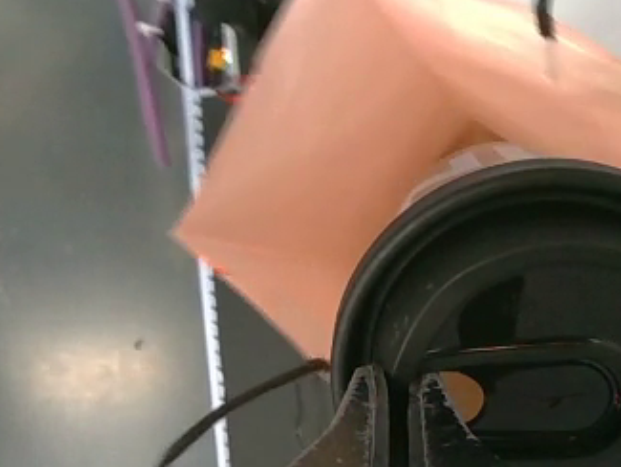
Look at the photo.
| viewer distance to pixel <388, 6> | 28.6 cm. |
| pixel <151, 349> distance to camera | 57.5 cm. |
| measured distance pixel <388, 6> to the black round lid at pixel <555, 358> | 18.0 cm. |
